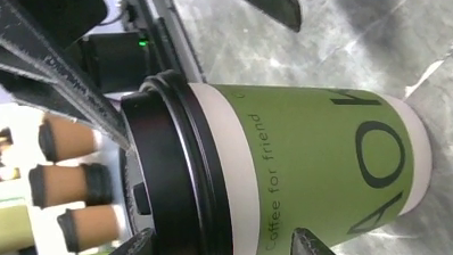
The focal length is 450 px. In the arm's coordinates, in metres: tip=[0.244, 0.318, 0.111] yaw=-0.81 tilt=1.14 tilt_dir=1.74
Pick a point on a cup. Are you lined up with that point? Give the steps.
Cup: pixel (303, 183)
Where the gripper would land if lowered straight down: (341, 208)
Error right in the image ≈ 0.003 m
Error up in the image ≈ 0.015 m
Image right, in the arm's axes = (cos(yaw), sin(yaw)) = (cos(-0.81), sin(-0.81)) = (0.689, -0.724)
Image up, in the arm's axes = (-sin(yaw), cos(yaw)) = (0.724, 0.689)
Move = error right × image right + error up × image up = 0.003 × (0.689, -0.724) + 0.015 × (0.724, 0.689) = (0.013, 0.008) m
Goal = tip + move = (0.244, 0.318) + (0.013, 0.008) = (0.257, 0.326) m
Length of the move = √(0.013² + 0.008²) = 0.015 m
Lined up (within 0.02 m)? 0.015 < 0.02, so yes
